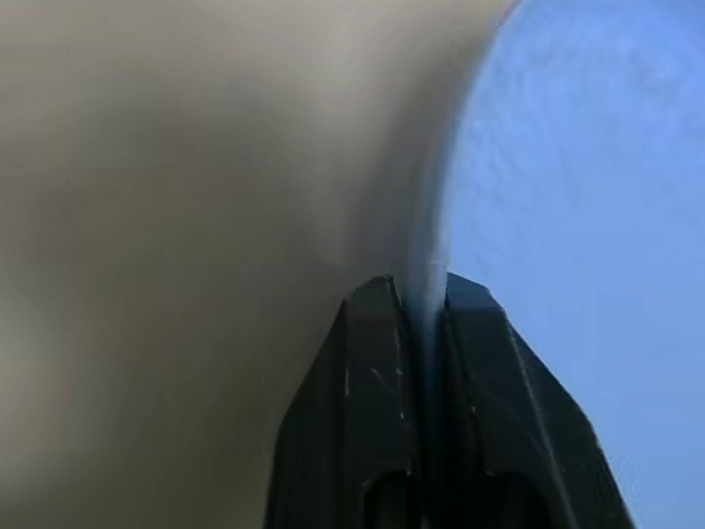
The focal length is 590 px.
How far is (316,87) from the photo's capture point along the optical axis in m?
0.125

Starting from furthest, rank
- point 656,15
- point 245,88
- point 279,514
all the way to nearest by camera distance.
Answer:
point 656,15, point 245,88, point 279,514

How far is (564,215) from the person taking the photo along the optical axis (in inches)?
5.49

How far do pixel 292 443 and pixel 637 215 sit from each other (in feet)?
0.434

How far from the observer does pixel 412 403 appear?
0.067 metres

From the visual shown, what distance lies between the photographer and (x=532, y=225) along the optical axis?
13.1cm

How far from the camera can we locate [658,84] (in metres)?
0.170

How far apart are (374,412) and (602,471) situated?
26mm

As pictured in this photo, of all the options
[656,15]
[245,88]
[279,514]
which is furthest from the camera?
[656,15]

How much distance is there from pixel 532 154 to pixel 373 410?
0.089 metres

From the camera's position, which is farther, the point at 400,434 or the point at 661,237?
the point at 661,237

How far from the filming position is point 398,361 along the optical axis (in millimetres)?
71

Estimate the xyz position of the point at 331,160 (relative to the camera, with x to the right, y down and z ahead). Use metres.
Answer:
(-0.004, -0.022, 0.124)

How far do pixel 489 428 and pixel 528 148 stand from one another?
0.287 ft

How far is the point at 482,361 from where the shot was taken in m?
0.070

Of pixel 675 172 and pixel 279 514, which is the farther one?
pixel 675 172

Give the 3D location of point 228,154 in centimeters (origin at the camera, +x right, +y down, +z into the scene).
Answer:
(-2.3, -2.1, 10.9)

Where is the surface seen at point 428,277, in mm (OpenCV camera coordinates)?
(11, 2, 88)

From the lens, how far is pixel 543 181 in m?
0.136

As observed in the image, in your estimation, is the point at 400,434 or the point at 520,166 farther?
the point at 520,166

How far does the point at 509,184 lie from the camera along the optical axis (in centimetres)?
12.8
